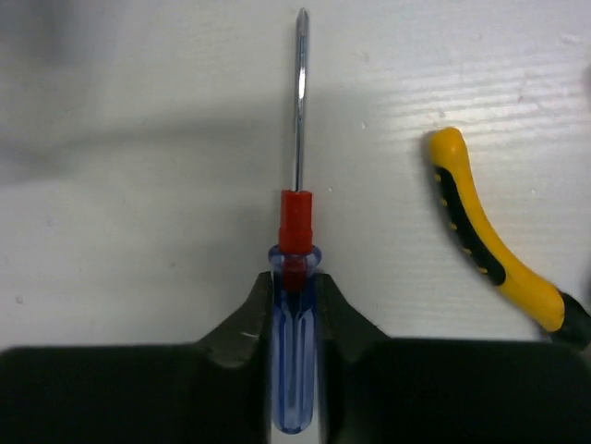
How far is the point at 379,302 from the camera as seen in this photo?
0.148 meters

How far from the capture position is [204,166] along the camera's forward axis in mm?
147

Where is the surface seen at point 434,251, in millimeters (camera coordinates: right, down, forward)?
(52, 10, 141)

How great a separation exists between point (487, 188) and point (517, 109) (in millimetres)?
29

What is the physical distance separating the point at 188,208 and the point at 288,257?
4.9 cm

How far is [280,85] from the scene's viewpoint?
5.35 inches

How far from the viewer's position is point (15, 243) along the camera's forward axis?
0.167 metres

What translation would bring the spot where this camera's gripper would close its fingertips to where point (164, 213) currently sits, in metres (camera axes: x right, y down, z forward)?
(-0.055, -0.028, 0.005)

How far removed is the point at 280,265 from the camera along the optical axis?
136mm

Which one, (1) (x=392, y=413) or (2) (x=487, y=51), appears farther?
(2) (x=487, y=51)

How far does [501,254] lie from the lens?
128 mm

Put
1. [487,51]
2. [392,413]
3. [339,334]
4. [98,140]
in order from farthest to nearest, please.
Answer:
[98,140] → [487,51] → [339,334] → [392,413]

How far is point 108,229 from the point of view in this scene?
6.25 inches

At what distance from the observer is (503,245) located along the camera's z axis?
0.129m

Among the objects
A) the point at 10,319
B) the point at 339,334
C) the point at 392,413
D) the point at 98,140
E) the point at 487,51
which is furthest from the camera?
the point at 10,319

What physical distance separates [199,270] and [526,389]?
140 mm

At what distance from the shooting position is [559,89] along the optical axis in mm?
123

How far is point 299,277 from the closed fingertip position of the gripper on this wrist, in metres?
0.014

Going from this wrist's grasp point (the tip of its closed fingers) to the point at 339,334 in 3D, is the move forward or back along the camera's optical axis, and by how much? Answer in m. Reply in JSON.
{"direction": "back", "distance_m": 0.064}

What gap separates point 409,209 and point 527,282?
4.9cm

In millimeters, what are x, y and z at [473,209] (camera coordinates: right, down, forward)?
(60, -5, 126)

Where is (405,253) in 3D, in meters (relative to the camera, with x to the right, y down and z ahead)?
(0.042, 0.012, 0.142)

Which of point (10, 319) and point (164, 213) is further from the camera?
point (10, 319)

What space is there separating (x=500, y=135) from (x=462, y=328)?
0.250 feet

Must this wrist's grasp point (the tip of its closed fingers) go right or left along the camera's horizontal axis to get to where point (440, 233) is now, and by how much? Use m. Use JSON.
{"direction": "right", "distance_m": 0.056}

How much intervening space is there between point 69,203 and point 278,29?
0.115m

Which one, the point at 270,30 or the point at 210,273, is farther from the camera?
the point at 210,273
